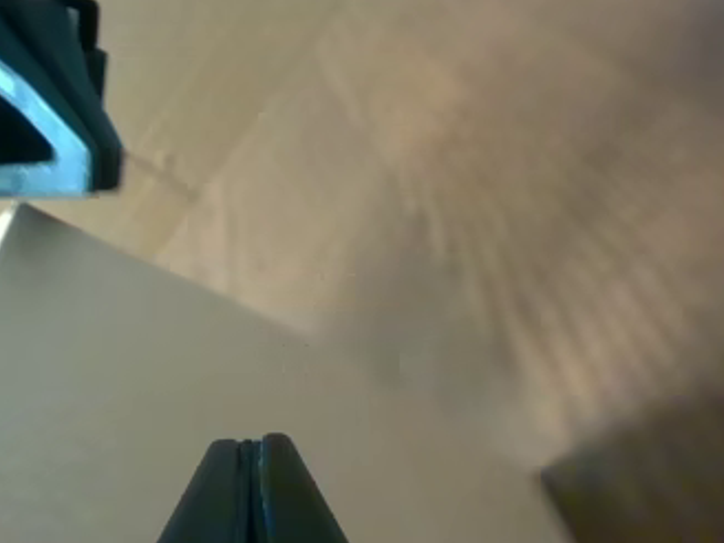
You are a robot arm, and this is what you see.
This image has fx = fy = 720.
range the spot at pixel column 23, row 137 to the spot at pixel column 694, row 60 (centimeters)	30
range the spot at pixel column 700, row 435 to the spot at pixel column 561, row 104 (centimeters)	21
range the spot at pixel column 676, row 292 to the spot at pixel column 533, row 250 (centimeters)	9
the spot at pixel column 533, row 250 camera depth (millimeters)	377
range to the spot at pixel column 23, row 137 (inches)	8
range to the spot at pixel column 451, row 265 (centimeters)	43
